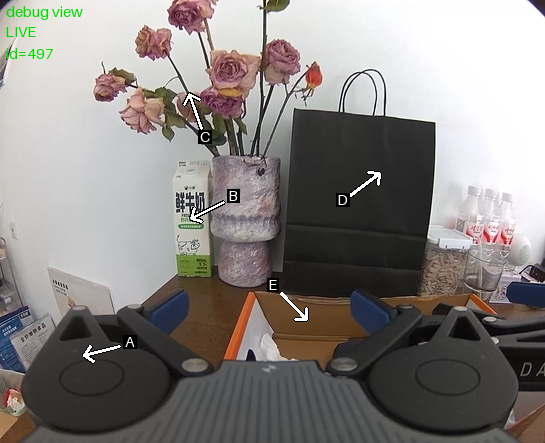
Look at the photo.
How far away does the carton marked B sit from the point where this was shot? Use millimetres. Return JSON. {"value_mm": 479}
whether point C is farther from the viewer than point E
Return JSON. {"value": true}
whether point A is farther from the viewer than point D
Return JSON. {"value": false}
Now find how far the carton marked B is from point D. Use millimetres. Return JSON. {"value_mm": 353}
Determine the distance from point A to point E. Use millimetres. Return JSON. {"value_mm": 296}
